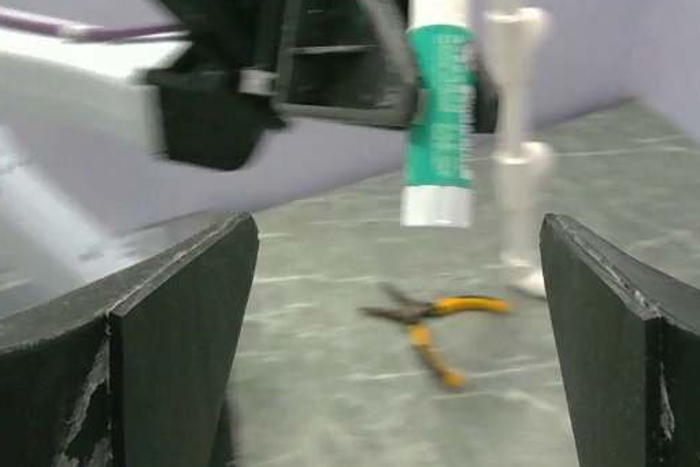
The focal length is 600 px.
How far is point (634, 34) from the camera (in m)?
0.955
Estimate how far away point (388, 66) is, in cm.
18.2
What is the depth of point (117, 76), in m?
0.328
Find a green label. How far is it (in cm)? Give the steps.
Position in the image: (437, 166)
Endpoints: (437, 185), (442, 25)
Span in the image = sqrt((442 - 437)^2 + (185 - 25)^2) = 160 px
Real span ≈ 4.8 cm
Distance from the camera = focal length * real span / span in the image = 600 * 4.8 / 160 = 18.0 cm
